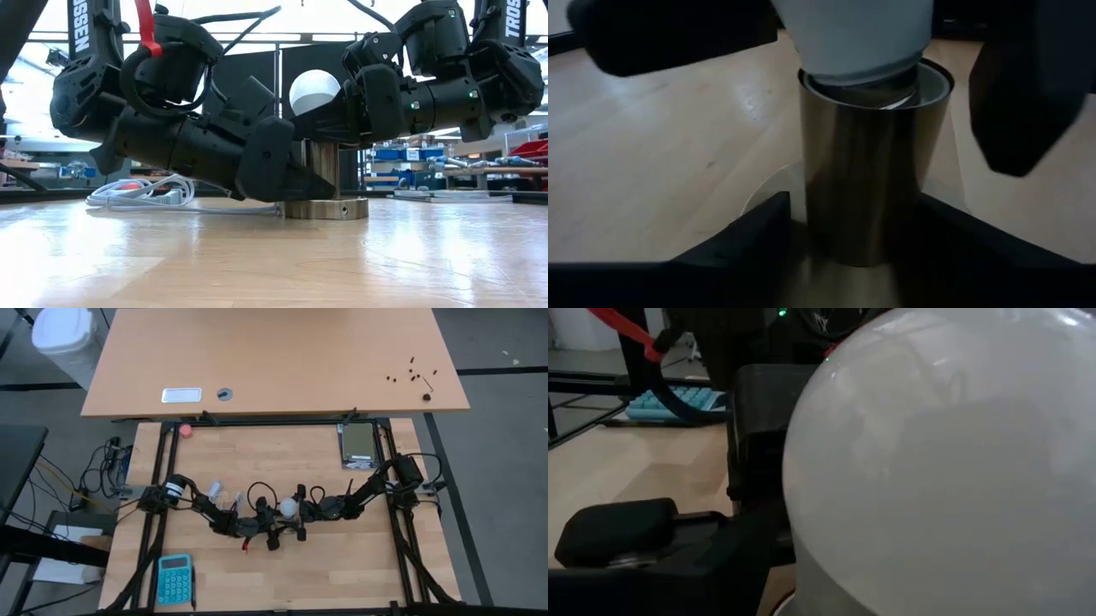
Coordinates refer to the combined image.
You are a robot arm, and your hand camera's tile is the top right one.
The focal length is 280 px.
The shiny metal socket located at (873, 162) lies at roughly 7.5 cm from the camera.
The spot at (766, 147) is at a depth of 18.1 cm.
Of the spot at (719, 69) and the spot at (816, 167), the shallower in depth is the spot at (816, 167).
